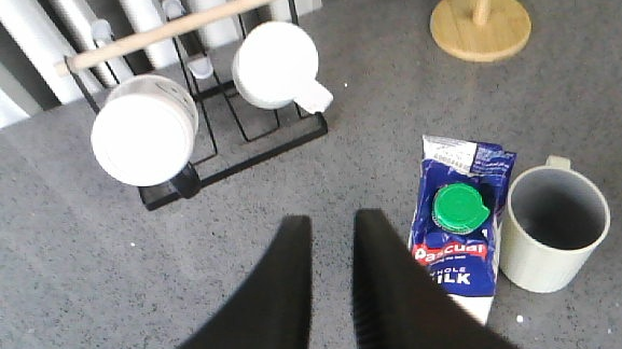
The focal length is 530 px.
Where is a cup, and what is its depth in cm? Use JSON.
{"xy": [540, 249], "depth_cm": 44.0}
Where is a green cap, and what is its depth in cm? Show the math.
Location: (460, 211)
Opposite edges: (439, 190), (477, 228)
Apparent size = sqrt((477 - 439)^2 + (228 - 190)^2) = 54 px
True size: about 3.5 cm
Distance from the camera = focal length * true size / apparent size = 530 * 3.5 / 54 = 34.4 cm
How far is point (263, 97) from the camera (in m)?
0.526
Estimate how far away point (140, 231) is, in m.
0.585
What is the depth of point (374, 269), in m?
0.090
